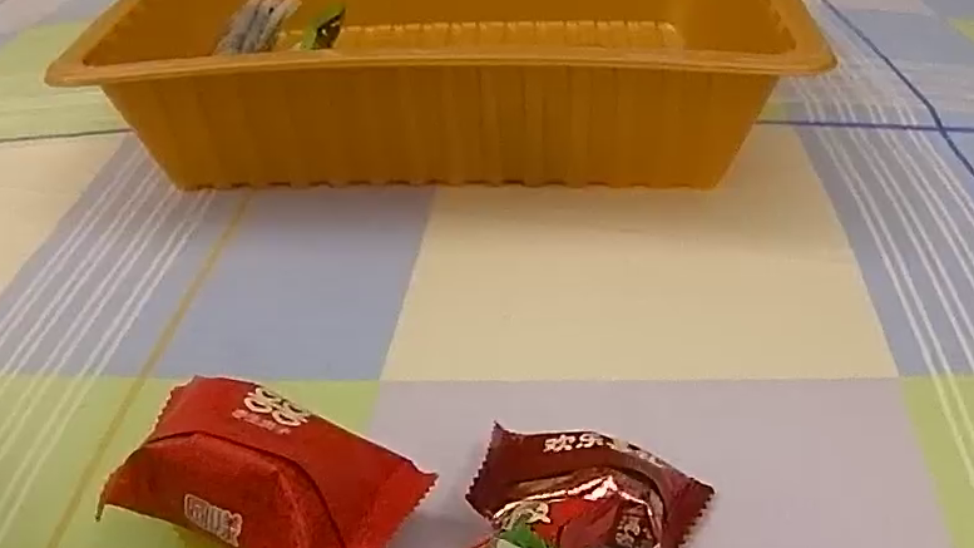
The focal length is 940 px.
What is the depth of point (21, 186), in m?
0.373
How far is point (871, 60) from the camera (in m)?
0.445
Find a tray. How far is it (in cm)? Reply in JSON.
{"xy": [476, 93], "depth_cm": 30.7}
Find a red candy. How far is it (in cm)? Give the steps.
Position in the image: (240, 467)
Endpoints: (151, 435), (389, 537)
Size in the image = √((389 − 151)² + (537 − 435)²) = 259 px
Real size ≈ 5.5 cm
Distance = focal length × real size / size in the image = 940 × 5.5 / 259 = 20.0 cm
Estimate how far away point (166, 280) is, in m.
0.307
